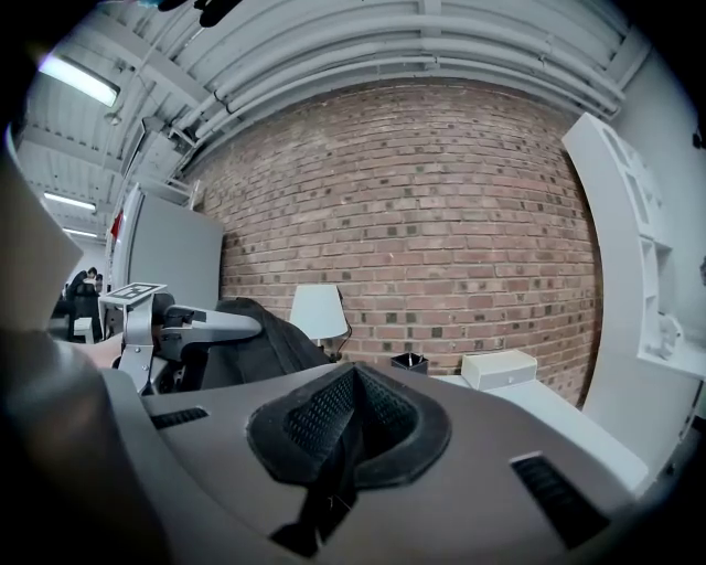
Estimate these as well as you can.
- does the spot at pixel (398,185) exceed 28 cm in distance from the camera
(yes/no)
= yes
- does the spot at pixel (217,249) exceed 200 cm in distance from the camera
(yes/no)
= no
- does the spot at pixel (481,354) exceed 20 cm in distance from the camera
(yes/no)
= yes
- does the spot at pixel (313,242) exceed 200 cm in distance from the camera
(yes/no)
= no
